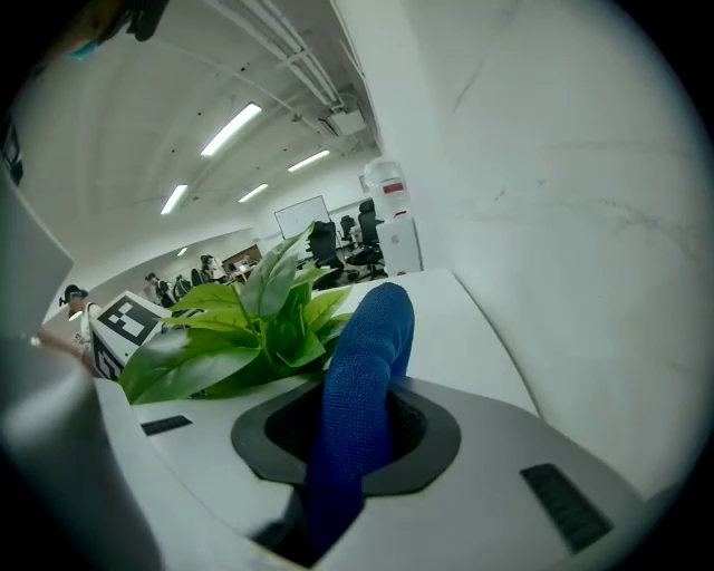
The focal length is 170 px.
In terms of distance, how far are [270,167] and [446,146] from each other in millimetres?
5742

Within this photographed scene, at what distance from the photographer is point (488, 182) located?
15.9 centimetres

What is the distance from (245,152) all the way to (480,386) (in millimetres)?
5110

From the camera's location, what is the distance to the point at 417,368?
20.3 cm

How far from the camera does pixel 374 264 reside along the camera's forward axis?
2460 millimetres

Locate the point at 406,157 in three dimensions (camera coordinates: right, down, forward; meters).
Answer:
(0.268, -0.646, 0.714)

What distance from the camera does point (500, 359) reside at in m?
0.161

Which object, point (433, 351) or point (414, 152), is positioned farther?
point (414, 152)

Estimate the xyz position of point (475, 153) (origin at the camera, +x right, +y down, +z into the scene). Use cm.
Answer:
(16.1, -17.4, 15.9)

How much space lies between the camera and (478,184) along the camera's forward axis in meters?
0.186

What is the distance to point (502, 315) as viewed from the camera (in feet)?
0.633

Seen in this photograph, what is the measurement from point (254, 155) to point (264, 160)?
0.418 meters

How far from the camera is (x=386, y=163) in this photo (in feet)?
3.609

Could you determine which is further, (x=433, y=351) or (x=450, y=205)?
(x=450, y=205)

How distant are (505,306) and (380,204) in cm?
128.6

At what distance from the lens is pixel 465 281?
1.136 feet

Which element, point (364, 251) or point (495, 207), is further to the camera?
point (364, 251)

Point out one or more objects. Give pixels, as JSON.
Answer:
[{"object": "blue cloth", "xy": [366, 358]}]
